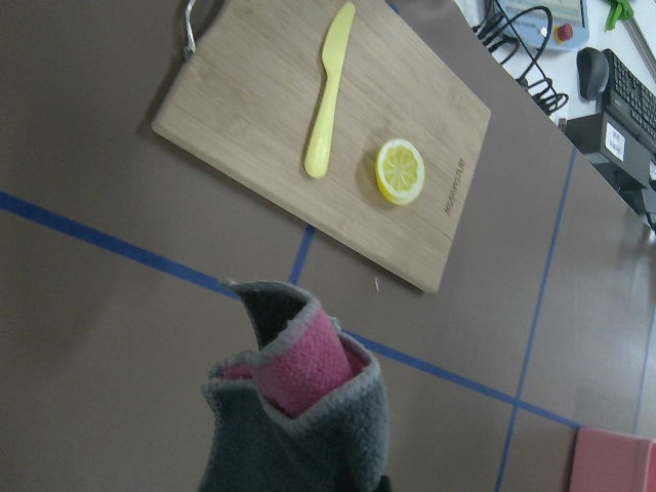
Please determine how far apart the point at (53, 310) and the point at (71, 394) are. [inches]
2.3 inches
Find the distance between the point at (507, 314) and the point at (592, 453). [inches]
10.8 inches
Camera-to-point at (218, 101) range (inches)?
14.4 inches
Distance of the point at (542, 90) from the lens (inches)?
30.4 inches
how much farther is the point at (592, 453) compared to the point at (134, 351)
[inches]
13.9 inches
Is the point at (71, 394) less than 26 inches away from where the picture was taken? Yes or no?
Yes
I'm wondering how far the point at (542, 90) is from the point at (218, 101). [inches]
24.1 inches
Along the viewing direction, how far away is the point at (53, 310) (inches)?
12.2 inches
